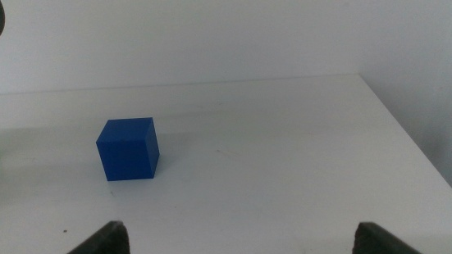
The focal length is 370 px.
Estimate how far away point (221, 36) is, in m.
0.612
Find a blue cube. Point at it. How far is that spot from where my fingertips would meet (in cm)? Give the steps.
Where the fingertips would meet: at (243, 245), depth ≈ 11.9 cm
Blue cube: at (126, 142), depth ≈ 38.3 cm
Ahead = object depth - fingertip depth = 38.3 - 11.9 = 26.4 cm
Right of the fingertips ≈ -10.5 cm
Down from the fingertips ≈ -3.6 cm
Distance = sqrt(ahead^2 + right^2 + down^2) = sqrt(26.4^2 + (-10.5)^2 + (-3.6)^2) = 28.6 cm
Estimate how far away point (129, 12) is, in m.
0.595
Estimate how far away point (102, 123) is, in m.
0.532
